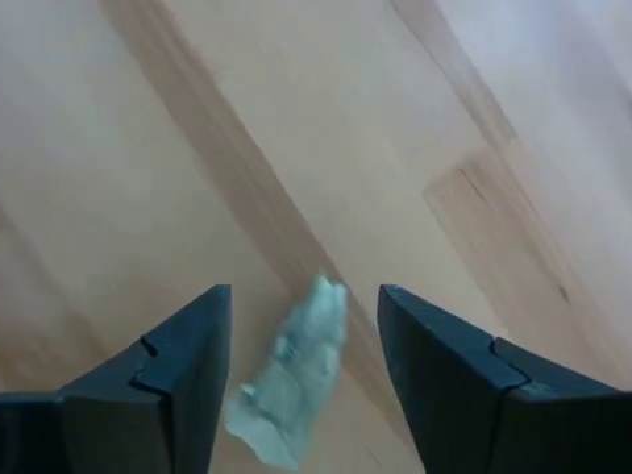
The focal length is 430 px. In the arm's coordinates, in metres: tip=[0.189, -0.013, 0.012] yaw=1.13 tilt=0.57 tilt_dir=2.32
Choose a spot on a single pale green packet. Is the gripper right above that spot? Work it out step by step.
Single pale green packet: pixel (292, 373)
Spot straight below the gripper: (286, 308)
Offset right in the picture ≈ 0.001 m
Offset up in the picture ≈ -0.019 m
Picture right, in the arm's axes = (cos(yaw), sin(yaw)) = (cos(1.13), sin(1.13)) = (0.427, 0.904)
Picture up, in the arm's axes = (-sin(yaw), cos(yaw)) = (-0.904, 0.427)
Move = offset right * picture right + offset up * picture up = 0.001 * (0.427, 0.904) + (-0.019) * (-0.904, 0.427) = (0.018, -0.007) m
Goal = tip + move = (0.189, -0.013) + (0.018, -0.007) = (0.207, -0.020) m
Length of the move = sqrt(0.018^2 + (-0.007)^2) = 0.019 m
Lined up (within 0.02 m)? 0.019 < 0.02, so yes
